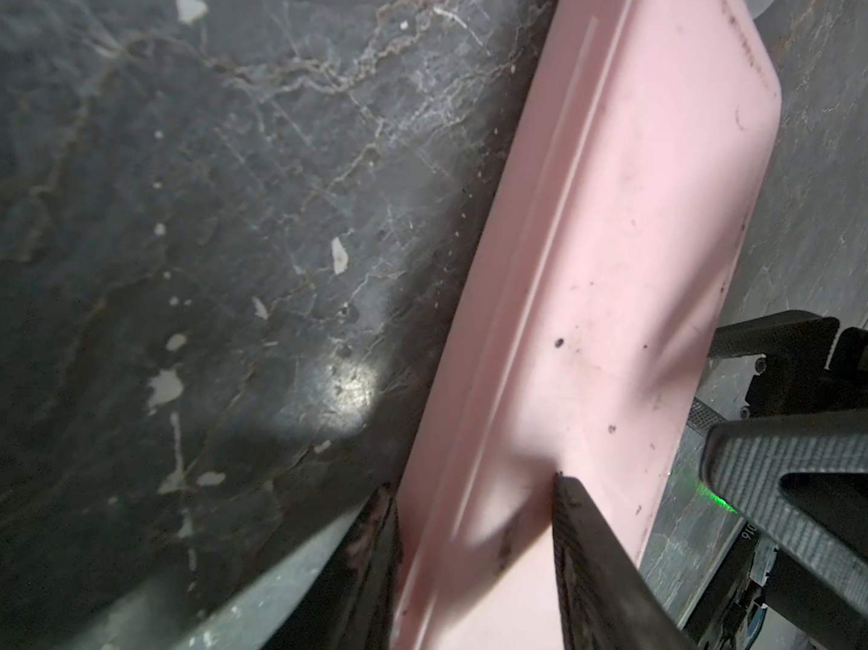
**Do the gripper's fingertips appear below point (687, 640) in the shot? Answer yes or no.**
no

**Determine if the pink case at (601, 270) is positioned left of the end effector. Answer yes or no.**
no

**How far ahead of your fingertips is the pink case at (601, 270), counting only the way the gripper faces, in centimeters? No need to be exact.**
around 2 cm

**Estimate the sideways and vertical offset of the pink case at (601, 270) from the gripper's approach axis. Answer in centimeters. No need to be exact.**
right 3 cm / up 5 cm

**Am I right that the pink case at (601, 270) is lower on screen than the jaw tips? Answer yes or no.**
no

